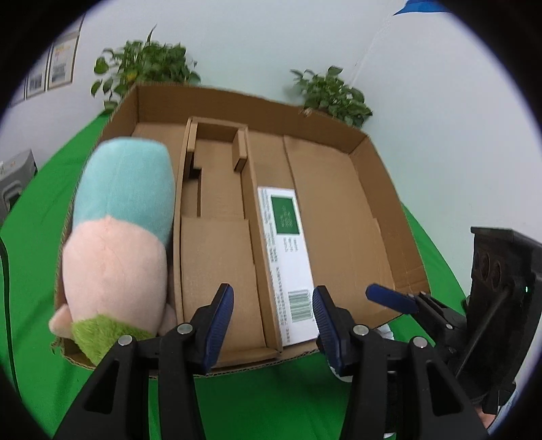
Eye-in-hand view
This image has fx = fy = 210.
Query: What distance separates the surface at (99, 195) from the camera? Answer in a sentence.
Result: Measured from the camera, the surface at (99, 195) is 10.7 centimeters away.
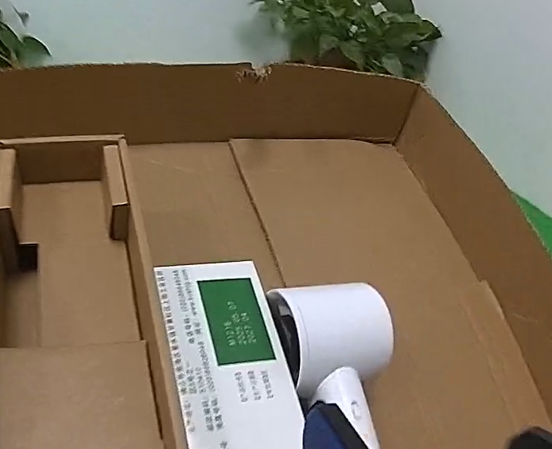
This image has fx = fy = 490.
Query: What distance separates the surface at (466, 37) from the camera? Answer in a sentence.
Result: Measured from the camera, the surface at (466, 37) is 94.3 centimeters away.
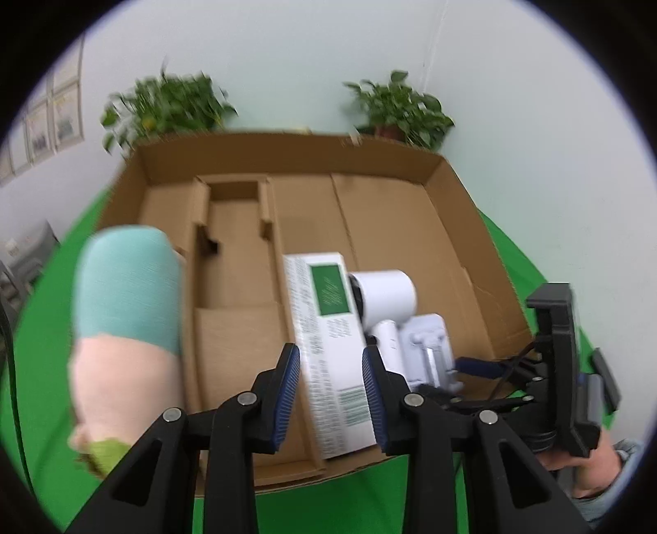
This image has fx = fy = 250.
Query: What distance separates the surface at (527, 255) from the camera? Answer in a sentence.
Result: Measured from the camera, the surface at (527, 255) is 59.0 centimeters away.
